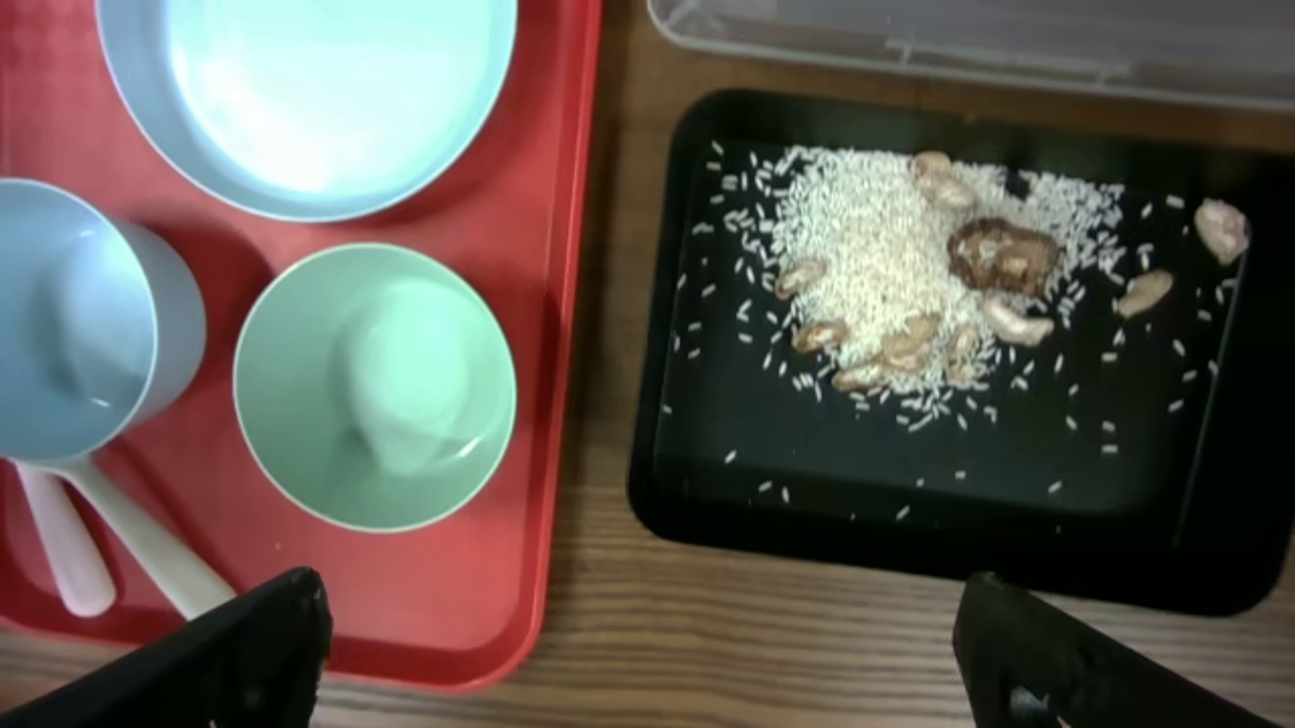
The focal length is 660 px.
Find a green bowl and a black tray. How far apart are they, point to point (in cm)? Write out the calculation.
Green bowl: pixel (375, 377), depth ≈ 31.3 cm
Black tray: pixel (1162, 528), depth ≈ 30.0 cm
Difference across the image ≈ 37.4 cm
Depth difference = 31.3 - 30.0 = 1.3 cm
Distance = √(difference across the image² + depth difference²) = √(37.4² + 1.3²) = 37.4 cm
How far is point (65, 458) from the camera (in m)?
0.278
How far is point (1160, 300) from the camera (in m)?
0.289
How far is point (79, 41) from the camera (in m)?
0.306
